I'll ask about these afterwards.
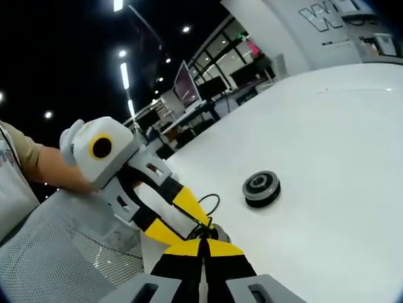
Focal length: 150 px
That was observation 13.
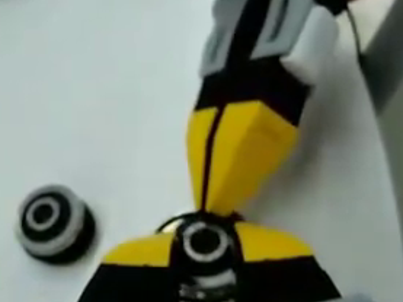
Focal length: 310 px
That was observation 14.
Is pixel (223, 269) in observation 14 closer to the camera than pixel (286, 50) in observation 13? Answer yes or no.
Yes
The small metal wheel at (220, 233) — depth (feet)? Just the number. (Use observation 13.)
0.4
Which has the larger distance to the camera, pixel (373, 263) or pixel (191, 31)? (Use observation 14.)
pixel (191, 31)
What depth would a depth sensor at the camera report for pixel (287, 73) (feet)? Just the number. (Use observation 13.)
5.4
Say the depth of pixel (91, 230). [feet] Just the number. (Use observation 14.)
0.5
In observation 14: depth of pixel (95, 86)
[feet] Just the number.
0.8
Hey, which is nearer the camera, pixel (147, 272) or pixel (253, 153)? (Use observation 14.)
pixel (147, 272)
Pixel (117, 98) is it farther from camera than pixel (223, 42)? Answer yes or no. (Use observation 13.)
Yes
